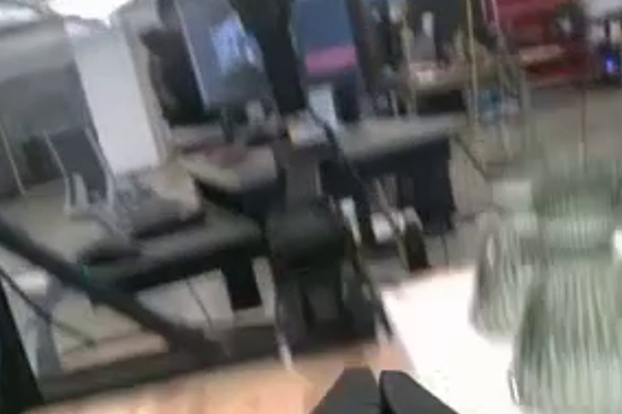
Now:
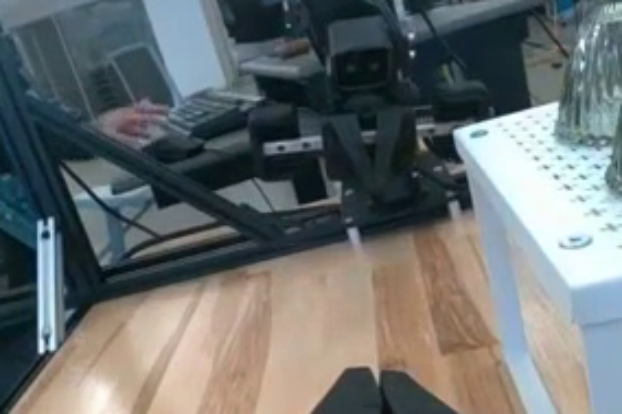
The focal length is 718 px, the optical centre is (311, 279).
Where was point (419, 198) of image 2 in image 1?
[347, 320]
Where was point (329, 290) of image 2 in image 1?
[262, 412]
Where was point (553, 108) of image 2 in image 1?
[467, 284]
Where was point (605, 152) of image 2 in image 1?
[508, 344]
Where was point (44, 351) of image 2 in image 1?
out of view
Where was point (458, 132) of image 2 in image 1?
[385, 295]
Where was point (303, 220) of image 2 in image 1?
[237, 335]
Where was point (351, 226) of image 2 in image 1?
[283, 344]
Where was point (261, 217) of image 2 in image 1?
[196, 334]
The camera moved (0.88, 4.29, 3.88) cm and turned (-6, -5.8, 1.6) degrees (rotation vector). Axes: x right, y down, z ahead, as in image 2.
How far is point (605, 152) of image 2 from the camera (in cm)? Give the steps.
Same point in image 1: (508, 344)
Lens distortion: small
With the camera's turn undone = (508, 344) rotated by (6, 5.8, -1.6) degrees = (589, 263)
Shift in y = 263 - 152 = 111 px
Pixels from centre = 263 - 279 = -16 px
Depth = (focal length · move down - pixels from centre · move ahead) / shift = (718 · 4.29 - (-16) · 3.88) / 111 = (3080.22 - (-62.08)) / 111 = 3142.3 / 111 = 28.3 cm
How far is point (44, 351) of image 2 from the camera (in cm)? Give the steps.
Same point in image 1: out of view, so can't triangulate
Depth ≈ 70.9 cm
